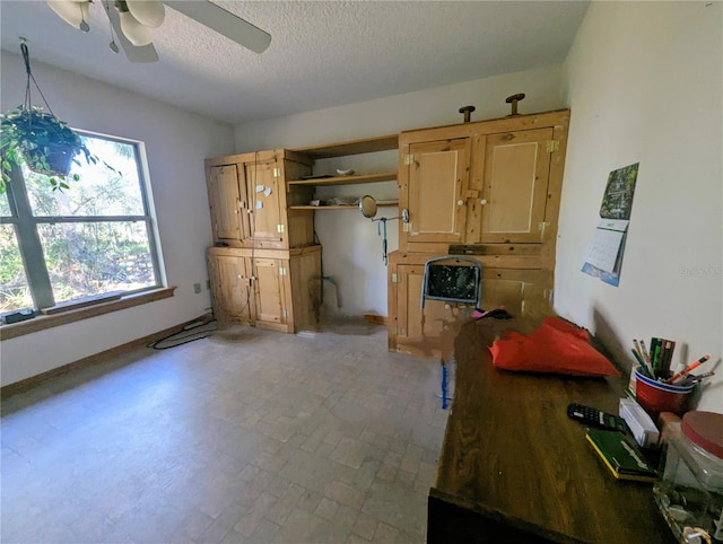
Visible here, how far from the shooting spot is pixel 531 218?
2.26 metres

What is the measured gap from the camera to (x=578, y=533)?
0.47 m

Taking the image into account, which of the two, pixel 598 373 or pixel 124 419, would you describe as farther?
pixel 124 419

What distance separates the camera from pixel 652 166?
941 mm

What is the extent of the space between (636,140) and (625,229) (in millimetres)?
334

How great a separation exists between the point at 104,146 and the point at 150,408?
2.54 metres

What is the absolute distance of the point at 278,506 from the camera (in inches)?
53.4

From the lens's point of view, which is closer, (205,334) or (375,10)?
(375,10)

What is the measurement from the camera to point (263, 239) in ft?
11.2

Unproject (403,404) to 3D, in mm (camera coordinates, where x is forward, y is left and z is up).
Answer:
(2043, -308, -966)

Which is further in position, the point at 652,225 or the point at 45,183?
the point at 45,183

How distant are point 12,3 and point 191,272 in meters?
2.50

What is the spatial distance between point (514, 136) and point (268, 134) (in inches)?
117

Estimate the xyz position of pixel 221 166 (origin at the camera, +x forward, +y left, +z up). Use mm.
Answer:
(3488, 1733, 1312)

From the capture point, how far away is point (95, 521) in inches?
51.3

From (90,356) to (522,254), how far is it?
4052mm

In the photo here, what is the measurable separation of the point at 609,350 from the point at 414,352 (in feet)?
5.68

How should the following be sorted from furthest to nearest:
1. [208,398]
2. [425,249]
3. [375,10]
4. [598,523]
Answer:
1. [425,249]
2. [208,398]
3. [375,10]
4. [598,523]

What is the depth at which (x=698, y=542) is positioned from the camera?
41 cm

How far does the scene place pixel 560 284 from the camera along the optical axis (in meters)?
2.02

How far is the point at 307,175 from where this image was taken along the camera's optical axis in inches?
140

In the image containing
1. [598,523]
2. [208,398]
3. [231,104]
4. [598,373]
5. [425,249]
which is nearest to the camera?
[598,523]

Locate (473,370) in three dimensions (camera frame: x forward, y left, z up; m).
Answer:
(0.98, -0.39, -0.35)
